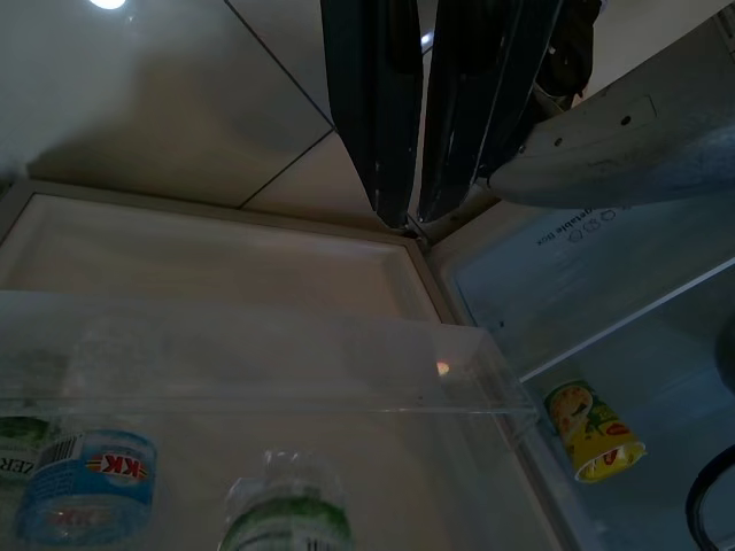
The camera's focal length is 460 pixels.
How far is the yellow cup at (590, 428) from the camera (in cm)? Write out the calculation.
True size ~ 6.8 cm
Opposite edges: (562, 441), (618, 417)
Size in the image = sqrt((618 - 562)**2 + (441 - 417)**2) = 61 px
Distance = focal length * true size / size in the image = 460 * 6.8 / 61 = 51.3 cm
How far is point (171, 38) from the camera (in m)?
0.497
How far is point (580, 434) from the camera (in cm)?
51.2
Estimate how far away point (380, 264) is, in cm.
75.7
